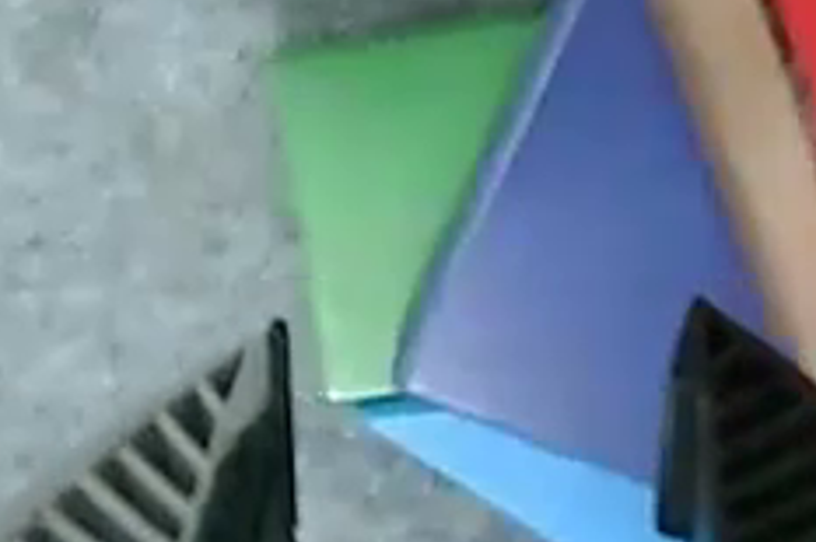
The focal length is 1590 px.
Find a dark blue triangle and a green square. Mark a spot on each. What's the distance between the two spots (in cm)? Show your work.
Dark blue triangle: pixel (590, 239), depth ≈ 14.7 cm
Green square: pixel (386, 117), depth ≈ 15.0 cm
Gap in the image plane ≈ 2.2 cm
Depth gap = 15.0 − 14.7 = 0.3 cm
Distance = √(gap in the image plane² + depth gap²) = √(2.2² + 0.3²) = 2.2 cm
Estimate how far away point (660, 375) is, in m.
0.15
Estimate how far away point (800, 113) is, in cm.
15.0
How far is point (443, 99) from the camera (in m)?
0.15
